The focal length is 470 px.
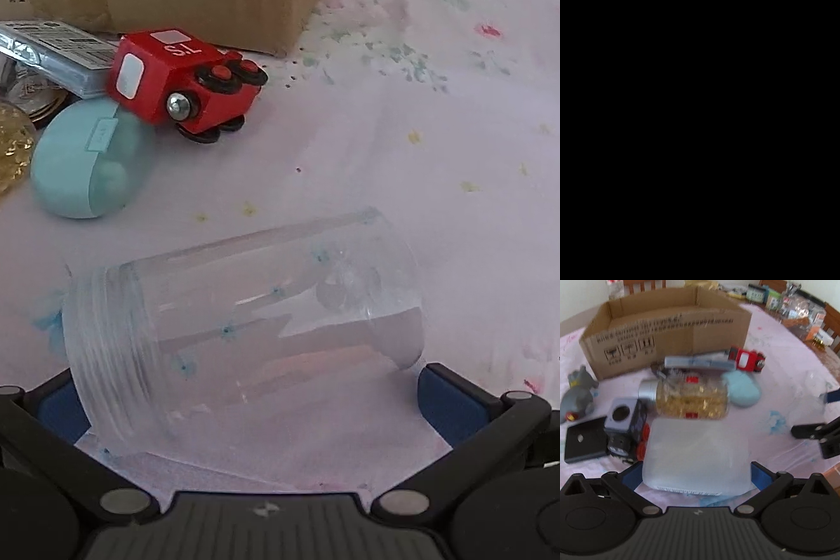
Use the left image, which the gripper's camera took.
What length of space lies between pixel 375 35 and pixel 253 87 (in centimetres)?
10.0

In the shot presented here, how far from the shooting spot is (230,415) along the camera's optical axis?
14.7 centimetres

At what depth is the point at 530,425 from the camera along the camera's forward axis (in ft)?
0.25

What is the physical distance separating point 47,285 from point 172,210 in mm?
57

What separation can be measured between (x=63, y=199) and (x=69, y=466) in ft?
0.42

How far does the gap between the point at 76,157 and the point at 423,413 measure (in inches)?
5.98

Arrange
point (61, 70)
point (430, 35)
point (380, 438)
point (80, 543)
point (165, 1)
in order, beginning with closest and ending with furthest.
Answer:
1. point (80, 543)
2. point (380, 438)
3. point (61, 70)
4. point (165, 1)
5. point (430, 35)

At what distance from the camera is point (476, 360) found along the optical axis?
160 millimetres

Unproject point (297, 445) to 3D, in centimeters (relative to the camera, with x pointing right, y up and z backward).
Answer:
(0.6, -5.3, -14.5)

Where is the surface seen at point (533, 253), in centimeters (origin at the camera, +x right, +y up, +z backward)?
(10.7, 1.0, -18.0)

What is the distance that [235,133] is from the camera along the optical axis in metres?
0.20

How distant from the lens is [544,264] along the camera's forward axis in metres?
0.18

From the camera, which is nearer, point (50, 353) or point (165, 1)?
point (50, 353)

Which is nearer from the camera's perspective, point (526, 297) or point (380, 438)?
point (380, 438)

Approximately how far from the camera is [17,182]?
0.598ft

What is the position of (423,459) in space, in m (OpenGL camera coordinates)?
(0.047, -0.059, -0.144)

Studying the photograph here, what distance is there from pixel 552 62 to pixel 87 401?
12.25 inches

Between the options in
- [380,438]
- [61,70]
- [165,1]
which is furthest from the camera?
[165,1]

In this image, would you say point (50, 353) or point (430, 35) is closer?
point (50, 353)

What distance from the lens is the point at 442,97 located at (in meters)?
0.22

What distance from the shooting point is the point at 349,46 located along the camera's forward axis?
0.23 m

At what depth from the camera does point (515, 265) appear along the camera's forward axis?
17.7 centimetres

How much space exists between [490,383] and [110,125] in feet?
0.57
